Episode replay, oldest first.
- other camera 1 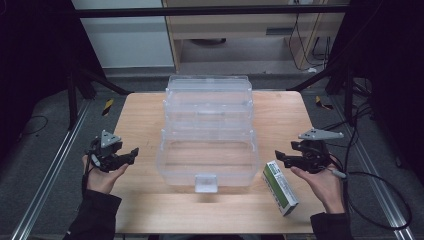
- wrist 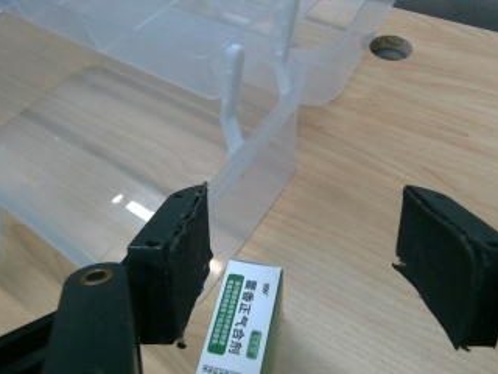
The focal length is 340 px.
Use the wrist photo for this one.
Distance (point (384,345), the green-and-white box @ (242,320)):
126 millimetres
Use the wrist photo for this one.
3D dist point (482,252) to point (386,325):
191 millimetres
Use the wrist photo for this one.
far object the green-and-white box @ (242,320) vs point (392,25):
point (392,25)
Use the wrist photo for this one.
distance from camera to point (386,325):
229 millimetres
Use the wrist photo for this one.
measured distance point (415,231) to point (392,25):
418 millimetres
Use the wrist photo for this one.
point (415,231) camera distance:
88 millimetres
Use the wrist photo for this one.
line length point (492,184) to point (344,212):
133 millimetres
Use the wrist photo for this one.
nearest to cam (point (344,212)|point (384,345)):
point (384,345)
